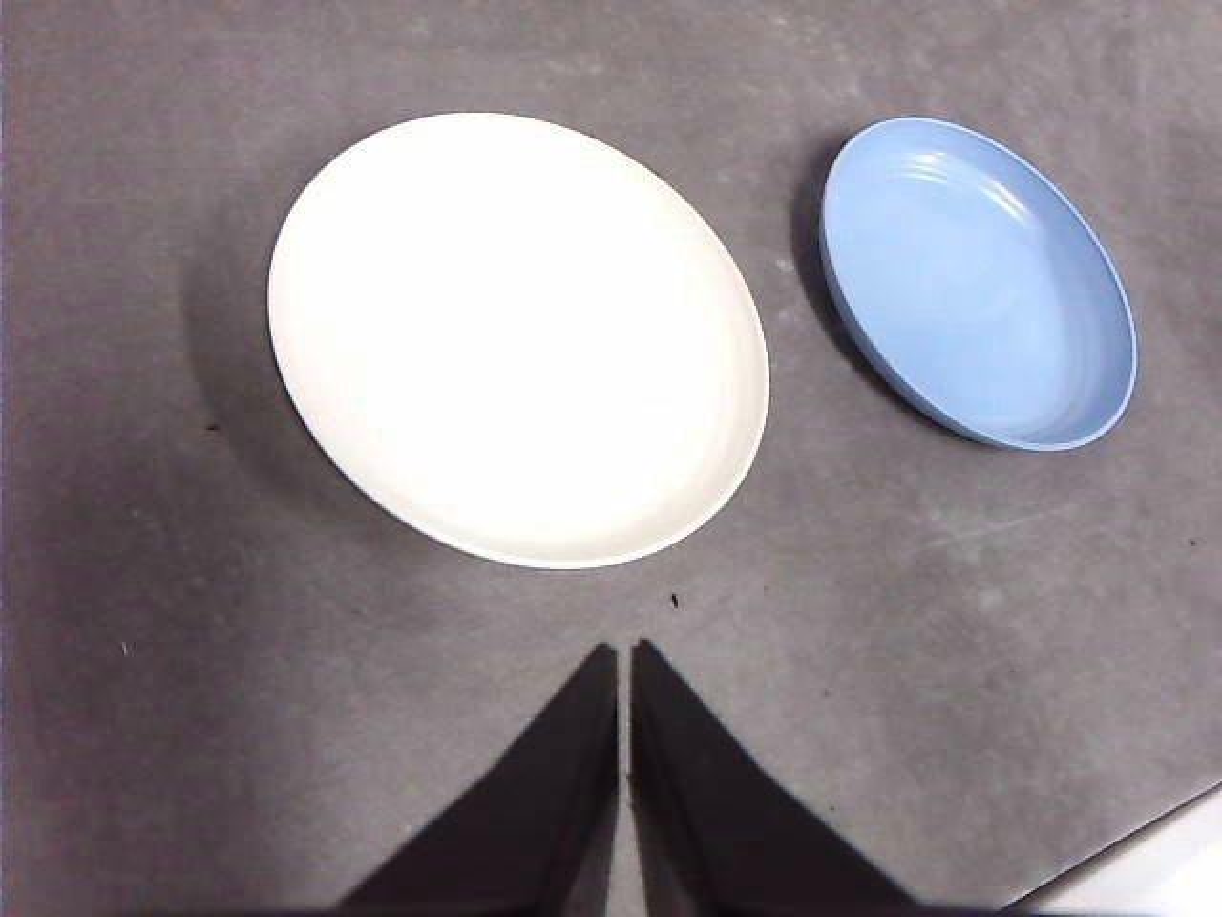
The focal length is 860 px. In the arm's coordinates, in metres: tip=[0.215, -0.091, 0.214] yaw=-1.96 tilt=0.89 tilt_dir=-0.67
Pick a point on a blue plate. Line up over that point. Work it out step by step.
Blue plate: at (978, 279)
Spot straight below the gripper: (435, 815)
Offset right in the picture ≈ 0.272 m
Offset up in the picture ≈ 0.285 m
Picture right, in the arm's axes = (cos(yaw), sin(yaw)) = (cos(-1.96), sin(-1.96)) = (-0.379, -0.925)
Picture up, in the arm's axes = (-sin(yaw), cos(yaw)) = (0.925, -0.379)
Move = offset right × picture right + offset up × picture up = 0.272 × (-0.379, -0.925) + 0.285 × (0.925, -0.379) = (0.161, -0.360) m
Target = tip + move = (0.215, -0.091) + (0.161, -0.360) = (0.376, -0.451) m
Distance to move = √(0.161² + (-0.360)²) = 0.394 m
Lined up to begin with (within 0.02 m)? 0.394 ≥ 0.02, so no
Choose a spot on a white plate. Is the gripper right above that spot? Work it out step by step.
White plate: at (518, 335)
Spot straight below the gripper: (435, 815)
Offset right in the picture ≈ 0.015 m
Offset up in the picture ≈ 0.188 m
Picture right, in the arm's axes = (cos(yaw), sin(yaw)) = (cos(-1.96), sin(-1.96)) = (-0.379, -0.925)
Picture up, in the arm's axes = (-sin(yaw), cos(yaw)) = (0.925, -0.379)
Move = offset right × picture right + offset up × picture up = 0.015 × (-0.379, -0.925) + 0.188 × (0.925, -0.379) = (0.168, -0.085) m
Target = tip + move = (0.215, -0.091) + (0.168, -0.085) = (0.383, -0.176) m
Distance to move = √(0.168² + (-0.085)²) = 0.188 m
Lined up (within 0.02 m)? 0.188 ≥ 0.02, so no
